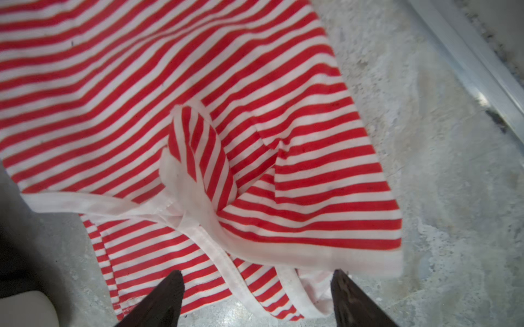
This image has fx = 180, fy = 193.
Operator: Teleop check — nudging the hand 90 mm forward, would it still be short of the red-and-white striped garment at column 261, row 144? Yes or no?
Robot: no
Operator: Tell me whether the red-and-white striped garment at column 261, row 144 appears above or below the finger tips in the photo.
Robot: above
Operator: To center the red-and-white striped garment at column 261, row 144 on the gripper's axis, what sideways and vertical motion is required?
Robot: right: 7 mm; up: 49 mm
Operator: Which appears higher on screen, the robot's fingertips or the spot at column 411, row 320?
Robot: the robot's fingertips
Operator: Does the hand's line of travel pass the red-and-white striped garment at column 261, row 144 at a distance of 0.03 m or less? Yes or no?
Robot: no
